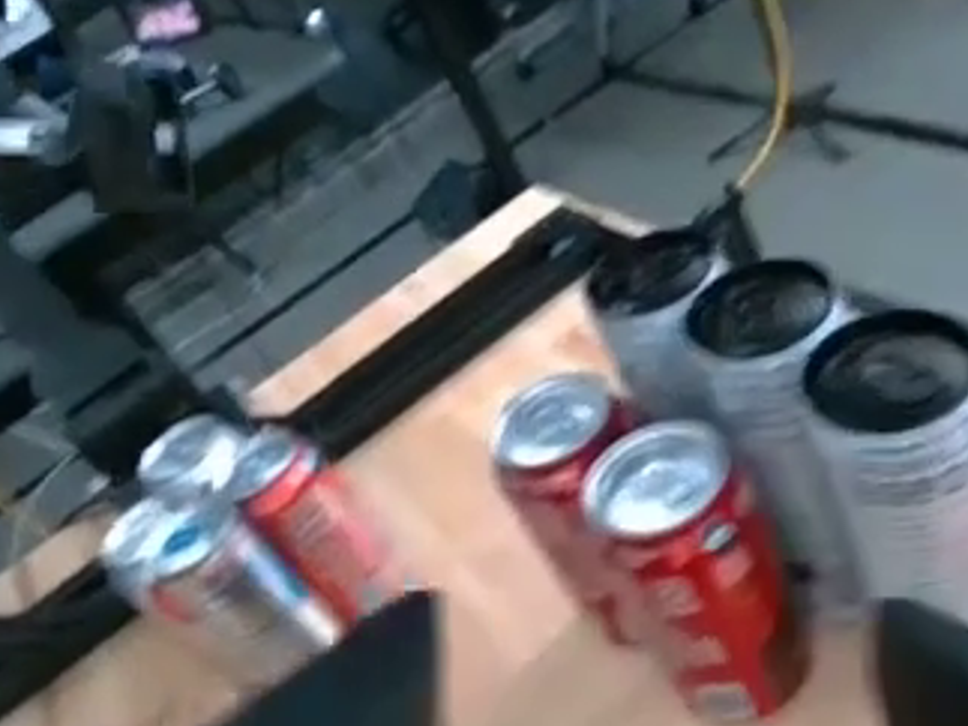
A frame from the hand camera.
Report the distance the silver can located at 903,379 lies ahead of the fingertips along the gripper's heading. 18.9 centimeters ahead.
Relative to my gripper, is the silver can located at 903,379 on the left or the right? I'm going with right.
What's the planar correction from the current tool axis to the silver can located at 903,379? Shift 8.4 centimeters to the right and 2.3 centimeters down.
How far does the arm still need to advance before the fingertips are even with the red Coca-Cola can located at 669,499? That'd be 22.1 centimeters.
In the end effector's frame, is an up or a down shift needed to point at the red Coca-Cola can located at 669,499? Shift down.
